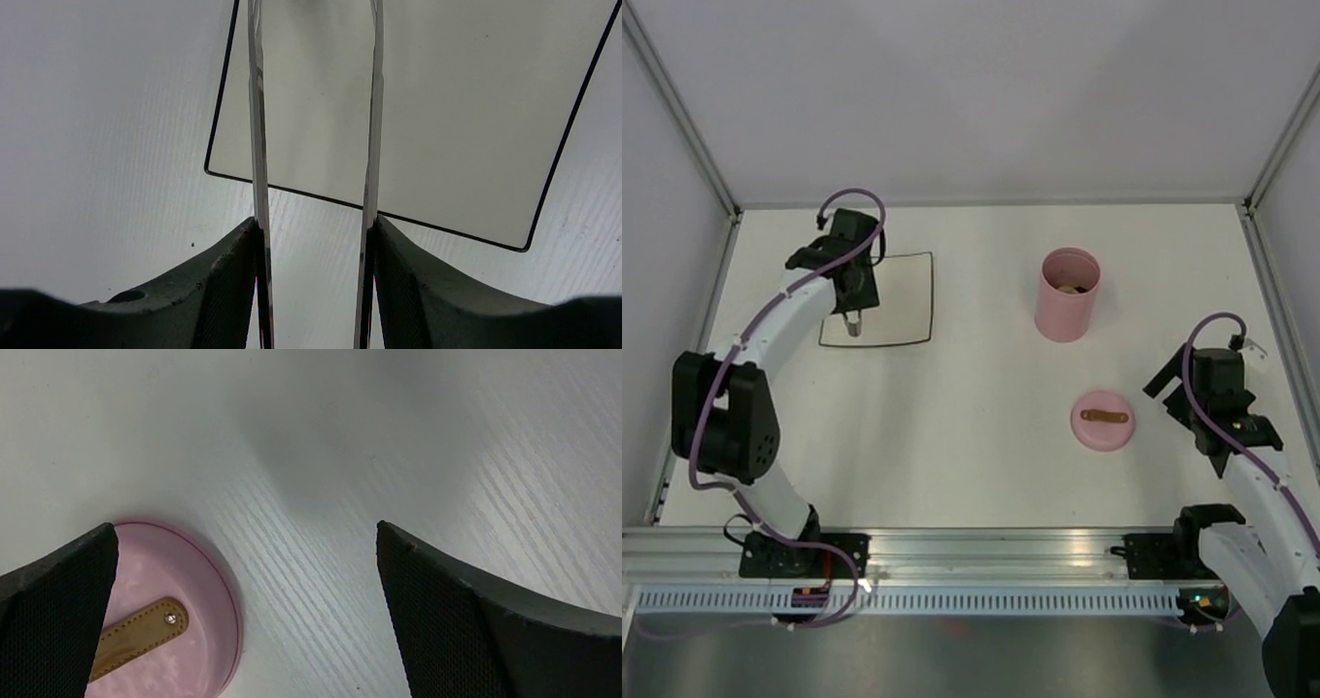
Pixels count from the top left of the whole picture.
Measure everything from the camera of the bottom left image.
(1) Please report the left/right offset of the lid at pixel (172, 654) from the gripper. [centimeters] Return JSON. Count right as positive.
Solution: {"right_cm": -3.5}
